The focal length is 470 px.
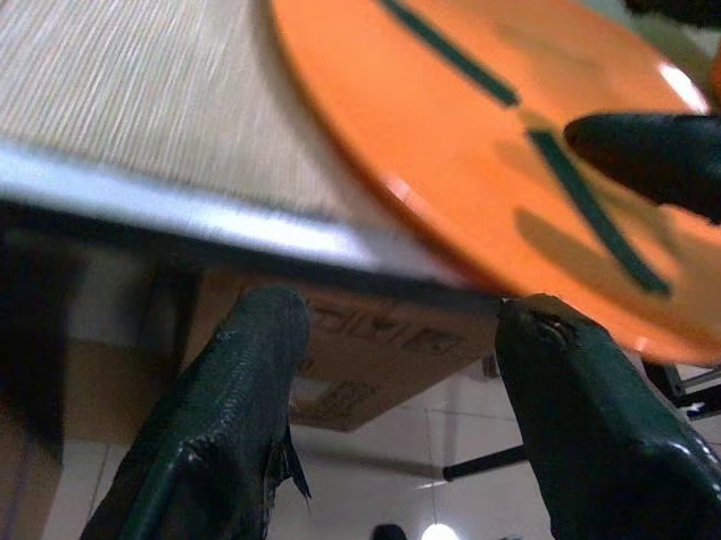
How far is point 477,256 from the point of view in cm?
12.8

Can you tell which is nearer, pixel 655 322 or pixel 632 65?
pixel 655 322

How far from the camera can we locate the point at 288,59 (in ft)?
0.49

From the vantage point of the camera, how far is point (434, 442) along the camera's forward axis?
858 mm

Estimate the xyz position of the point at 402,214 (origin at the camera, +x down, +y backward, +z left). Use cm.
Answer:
(-1.6, -13.2, -1.2)

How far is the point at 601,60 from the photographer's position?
24.3cm

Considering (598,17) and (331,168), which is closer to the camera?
(331,168)

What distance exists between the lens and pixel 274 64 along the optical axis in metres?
0.15

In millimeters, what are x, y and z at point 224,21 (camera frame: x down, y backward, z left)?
(-81, -150, 44)

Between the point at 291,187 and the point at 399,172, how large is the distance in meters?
0.03

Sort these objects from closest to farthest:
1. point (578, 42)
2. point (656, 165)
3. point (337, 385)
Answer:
point (656, 165)
point (578, 42)
point (337, 385)

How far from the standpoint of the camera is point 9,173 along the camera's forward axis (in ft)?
0.33

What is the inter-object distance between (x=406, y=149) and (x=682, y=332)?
10.5 centimetres

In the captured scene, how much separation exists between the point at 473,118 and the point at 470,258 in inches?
2.60

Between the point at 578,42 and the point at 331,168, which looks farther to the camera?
the point at 578,42

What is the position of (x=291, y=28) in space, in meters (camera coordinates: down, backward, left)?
(-0.077, -0.147, 0.022)

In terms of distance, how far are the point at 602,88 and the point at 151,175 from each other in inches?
8.52

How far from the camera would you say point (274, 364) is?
0.252 ft

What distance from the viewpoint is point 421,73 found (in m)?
0.17

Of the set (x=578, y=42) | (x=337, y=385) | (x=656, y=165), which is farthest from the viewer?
(x=337, y=385)

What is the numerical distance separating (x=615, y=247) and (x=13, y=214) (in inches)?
6.80

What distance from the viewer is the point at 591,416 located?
0.06 metres

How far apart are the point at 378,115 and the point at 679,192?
3.53 inches
